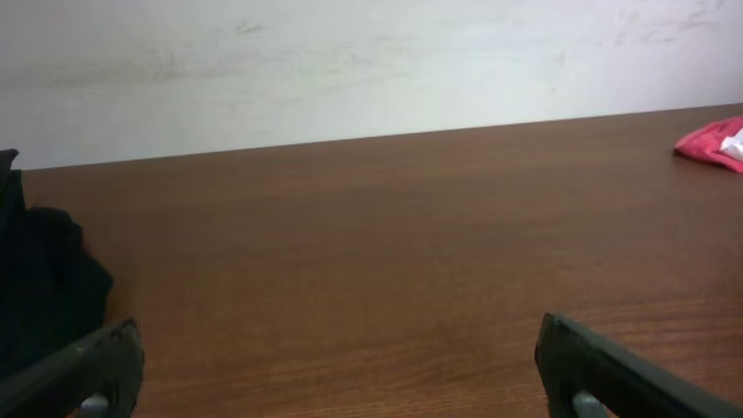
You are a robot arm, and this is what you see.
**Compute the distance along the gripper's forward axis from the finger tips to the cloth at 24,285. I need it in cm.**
Roughly 16.6 cm

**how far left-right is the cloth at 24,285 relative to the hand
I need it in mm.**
Left by 236 mm

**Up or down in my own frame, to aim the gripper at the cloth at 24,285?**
Down

